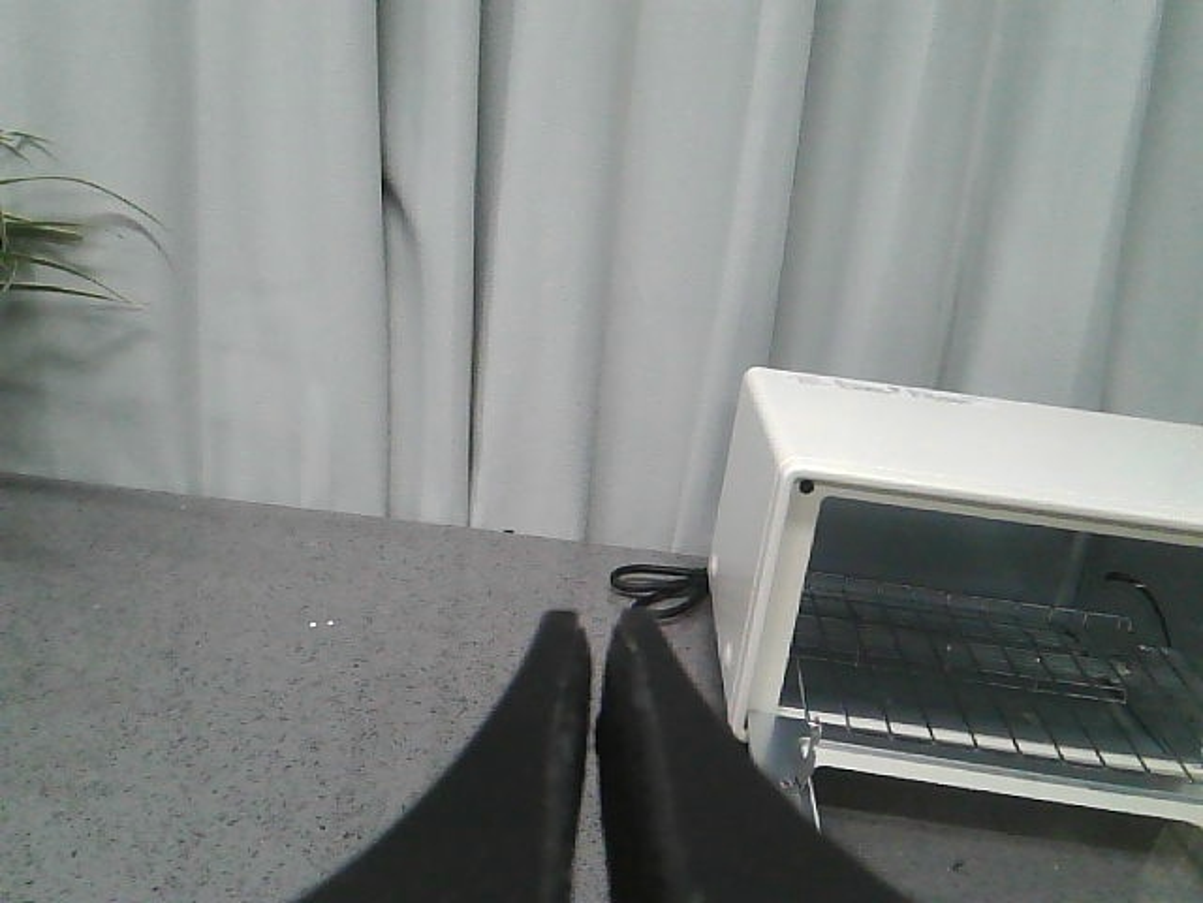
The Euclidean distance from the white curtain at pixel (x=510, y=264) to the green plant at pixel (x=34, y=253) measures 15 in.
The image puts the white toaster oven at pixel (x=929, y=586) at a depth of 28 in.
